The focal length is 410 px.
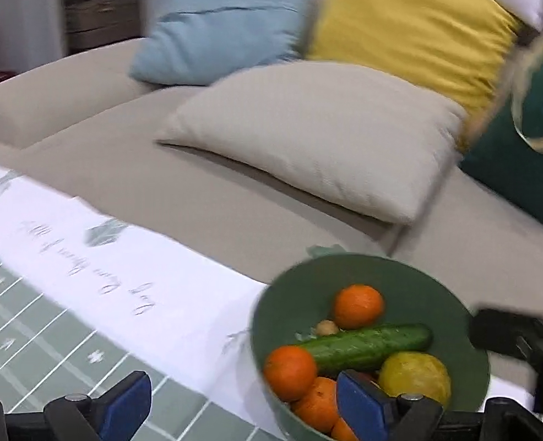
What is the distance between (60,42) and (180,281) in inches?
95.39

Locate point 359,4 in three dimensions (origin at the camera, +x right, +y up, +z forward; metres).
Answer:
(0.205, 0.500, 0.832)

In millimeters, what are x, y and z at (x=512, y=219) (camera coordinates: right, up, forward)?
(390, 14, 583)

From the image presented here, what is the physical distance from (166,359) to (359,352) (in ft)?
0.579

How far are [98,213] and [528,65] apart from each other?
70.0 cm

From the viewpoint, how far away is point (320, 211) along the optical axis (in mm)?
571

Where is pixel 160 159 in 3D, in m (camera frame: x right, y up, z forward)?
(-0.182, 0.105, 0.664)

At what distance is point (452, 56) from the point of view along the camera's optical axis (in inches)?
29.52

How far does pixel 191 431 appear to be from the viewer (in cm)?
29.9

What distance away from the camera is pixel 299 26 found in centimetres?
93.1

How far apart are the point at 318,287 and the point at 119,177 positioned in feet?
1.309

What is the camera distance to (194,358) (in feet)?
1.187

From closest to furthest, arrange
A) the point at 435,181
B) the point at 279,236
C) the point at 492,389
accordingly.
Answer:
the point at 492,389, the point at 279,236, the point at 435,181

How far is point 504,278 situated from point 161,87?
93.5cm

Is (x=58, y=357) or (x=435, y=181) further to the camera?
(x=435, y=181)

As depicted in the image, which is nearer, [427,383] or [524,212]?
[427,383]

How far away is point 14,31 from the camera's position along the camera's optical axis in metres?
1.968

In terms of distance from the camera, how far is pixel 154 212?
1.795ft

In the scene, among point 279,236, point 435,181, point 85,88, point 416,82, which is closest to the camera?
point 279,236

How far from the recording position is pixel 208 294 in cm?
43.1

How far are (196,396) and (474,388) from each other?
0.768 feet

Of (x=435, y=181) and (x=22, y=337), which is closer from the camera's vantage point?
(x=22, y=337)

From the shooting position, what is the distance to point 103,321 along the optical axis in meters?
0.387
